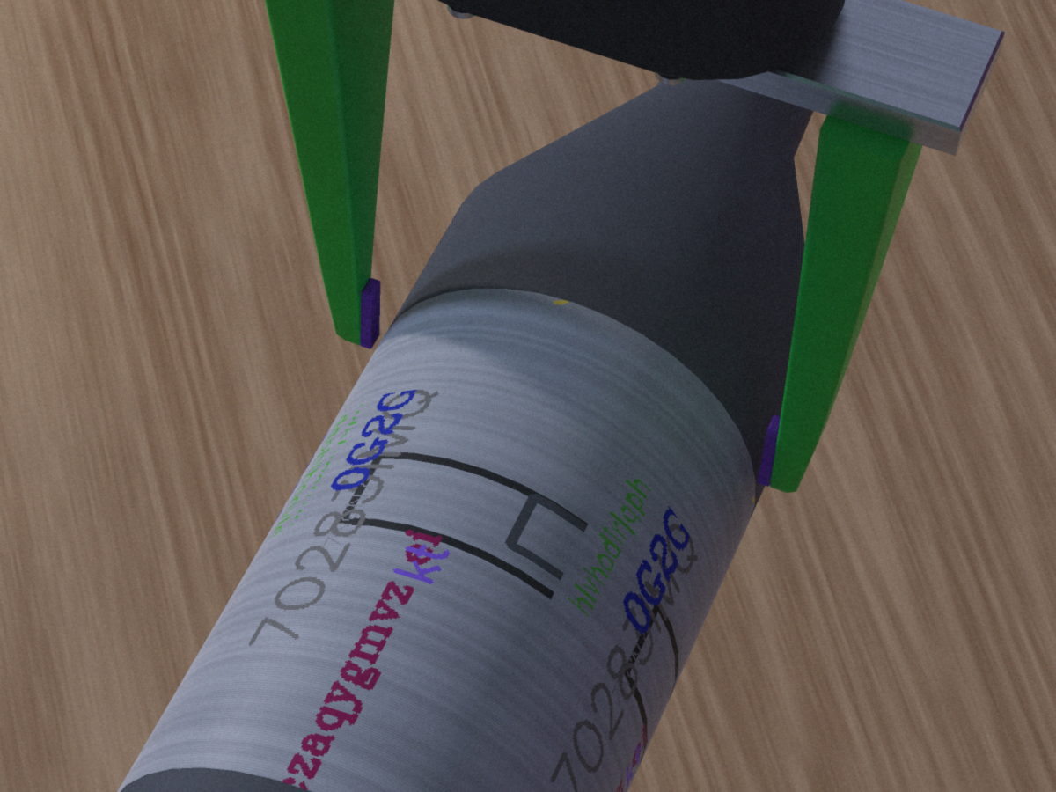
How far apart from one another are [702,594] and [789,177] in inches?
3.92

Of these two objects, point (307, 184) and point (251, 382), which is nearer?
point (307, 184)

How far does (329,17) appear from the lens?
1.550 feet

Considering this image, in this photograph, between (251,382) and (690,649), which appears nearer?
(690,649)

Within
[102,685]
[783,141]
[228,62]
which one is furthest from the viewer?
[228,62]

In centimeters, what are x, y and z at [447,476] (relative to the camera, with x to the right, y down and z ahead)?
(-1.3, 1.3, 49.6)

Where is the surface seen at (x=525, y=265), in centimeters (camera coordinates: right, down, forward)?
(0.0, -2.3, 53.0)

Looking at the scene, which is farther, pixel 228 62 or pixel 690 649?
pixel 228 62

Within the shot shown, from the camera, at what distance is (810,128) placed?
0.781m

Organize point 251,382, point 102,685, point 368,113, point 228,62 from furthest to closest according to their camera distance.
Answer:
point 228,62 → point 251,382 → point 102,685 → point 368,113

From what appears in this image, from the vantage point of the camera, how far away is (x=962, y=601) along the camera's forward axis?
2.290 feet

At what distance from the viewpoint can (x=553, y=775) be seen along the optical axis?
1.564 feet

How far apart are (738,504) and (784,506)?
182 millimetres

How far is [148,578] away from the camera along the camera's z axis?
69.4cm

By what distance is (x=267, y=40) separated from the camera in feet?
2.602

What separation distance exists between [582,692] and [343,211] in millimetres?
97

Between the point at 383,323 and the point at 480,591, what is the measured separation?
26.4 centimetres

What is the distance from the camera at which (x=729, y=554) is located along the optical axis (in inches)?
21.02

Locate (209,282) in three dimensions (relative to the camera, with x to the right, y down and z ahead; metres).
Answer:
(-0.080, -0.028, 0.745)

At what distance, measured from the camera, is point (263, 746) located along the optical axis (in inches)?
18.19

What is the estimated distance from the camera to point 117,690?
2.219ft

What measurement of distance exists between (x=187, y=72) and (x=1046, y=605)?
0.266m

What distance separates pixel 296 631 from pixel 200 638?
0.211m
